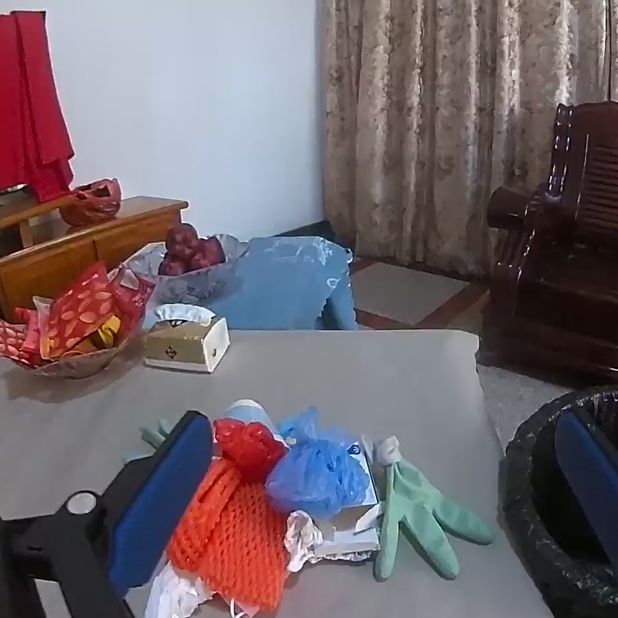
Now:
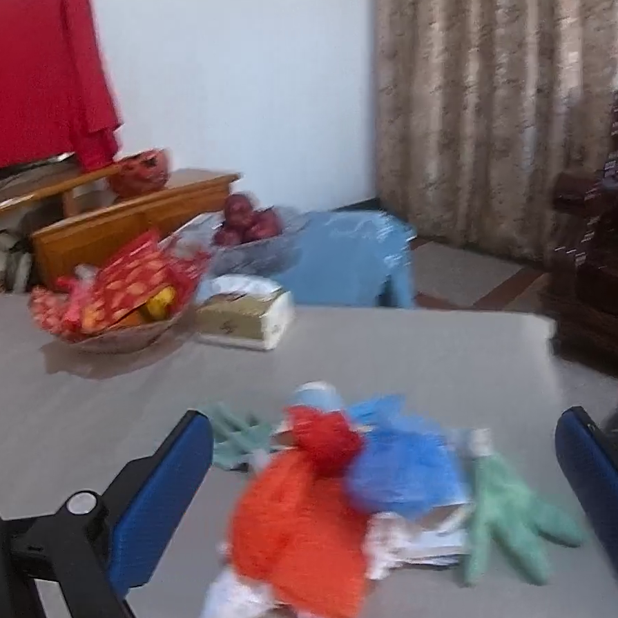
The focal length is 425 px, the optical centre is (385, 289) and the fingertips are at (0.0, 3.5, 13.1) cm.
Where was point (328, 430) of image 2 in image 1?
[249, 439]
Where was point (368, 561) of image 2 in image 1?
[289, 557]
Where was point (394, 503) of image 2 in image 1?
[303, 503]
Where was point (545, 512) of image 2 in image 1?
[455, 513]
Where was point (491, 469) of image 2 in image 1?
[402, 474]
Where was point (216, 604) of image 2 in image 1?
[159, 595]
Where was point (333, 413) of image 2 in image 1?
[253, 423]
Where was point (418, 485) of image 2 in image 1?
[325, 488]
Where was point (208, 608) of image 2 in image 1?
[153, 599]
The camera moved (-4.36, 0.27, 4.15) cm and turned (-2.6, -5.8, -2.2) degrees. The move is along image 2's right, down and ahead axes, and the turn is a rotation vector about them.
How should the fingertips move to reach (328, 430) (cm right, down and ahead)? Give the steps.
In image 1: (249, 439)
Lens distortion: too large to triangulate
Estimated depth ≈ 30.8 cm
Right of the camera ≈ -4.4 cm
Down from the camera ≈ 10.7 cm
Offset = (right, down, depth) - fingertips = (-4.4, 10.7, 30.8) - (0.0, 3.5, 13.1) = (-4.4, 7.2, 17.7) cm
Would the fingertips close on that exact spot? no
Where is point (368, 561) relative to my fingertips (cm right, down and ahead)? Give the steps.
In image 1: (289, 557)
Lens distortion: too large to triangulate
Estimated depth ≈ 25.1 cm
Right of the camera ≈ -1.2 cm
Down from the camera ≈ 18.9 cm
Offset = (right, down, depth) - fingertips = (-1.2, 18.9, 25.1) - (0.0, 3.5, 13.1) = (-1.2, 15.4, 12.0) cm
Would the fingertips close on that exact spot? no
